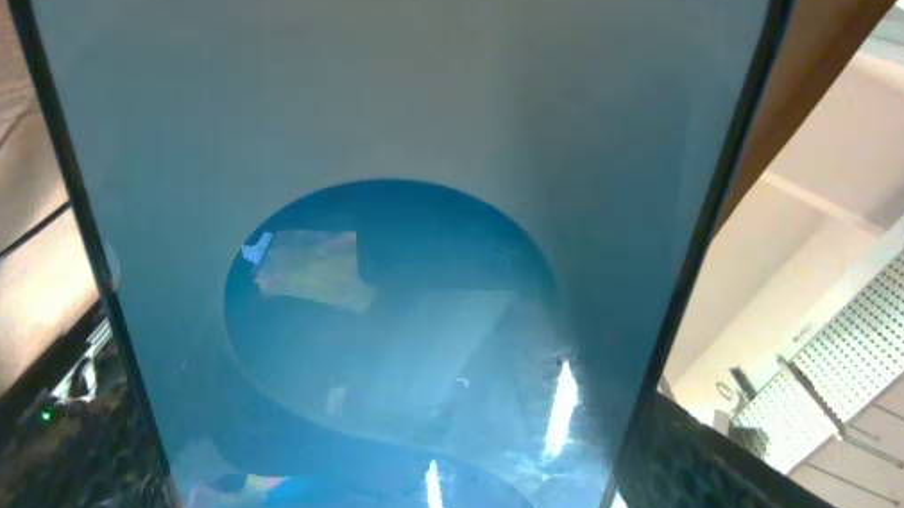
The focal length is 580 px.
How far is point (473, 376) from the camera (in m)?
0.08
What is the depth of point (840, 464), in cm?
262.7
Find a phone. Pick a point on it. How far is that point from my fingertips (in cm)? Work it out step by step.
Where the fingertips would meet: at (394, 416), depth ≈ 9.5 cm
Phone: at (396, 102), depth ≈ 6.5 cm
Ahead = object depth - fingertip depth = 6.5 - 9.5 = -3.0 cm
Right of the fingertips ≈ 0.1 cm
Down from the fingertips ≈ -4.6 cm
Distance = √(ahead² + right² + down²) = √((-3.0)² + 0.1² + (-4.6)²) = 5.5 cm
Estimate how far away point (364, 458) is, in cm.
9.2
